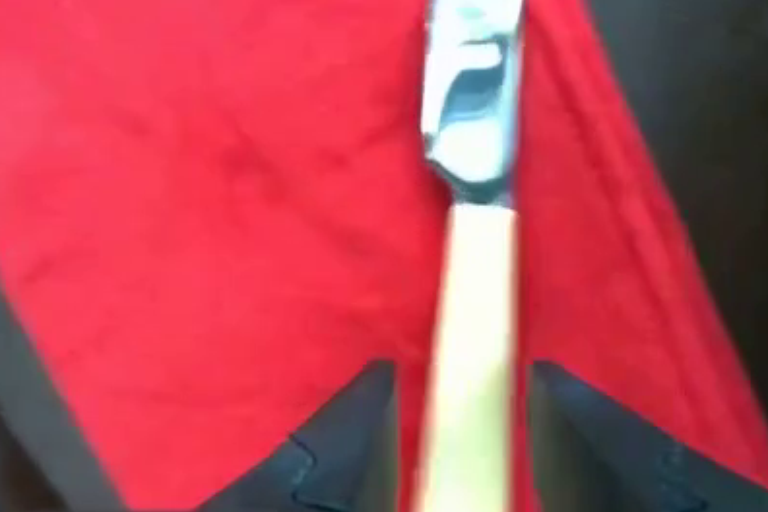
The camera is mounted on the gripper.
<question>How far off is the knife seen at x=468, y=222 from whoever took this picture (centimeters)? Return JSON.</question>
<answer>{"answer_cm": 11.0}</answer>
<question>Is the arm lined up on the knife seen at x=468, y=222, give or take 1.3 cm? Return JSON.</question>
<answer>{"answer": false}</answer>
